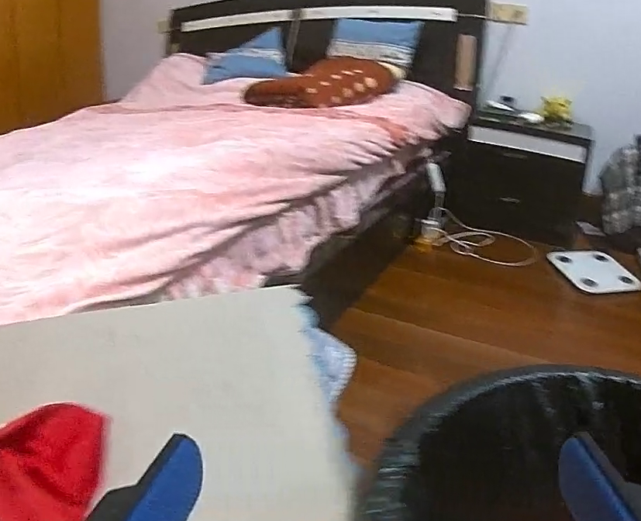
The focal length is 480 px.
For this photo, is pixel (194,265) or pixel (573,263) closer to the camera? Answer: pixel (194,265)
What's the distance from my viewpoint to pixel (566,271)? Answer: 154 cm
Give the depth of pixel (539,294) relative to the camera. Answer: 143 cm
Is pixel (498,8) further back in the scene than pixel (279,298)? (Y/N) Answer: Y
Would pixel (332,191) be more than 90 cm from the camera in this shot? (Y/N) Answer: Y
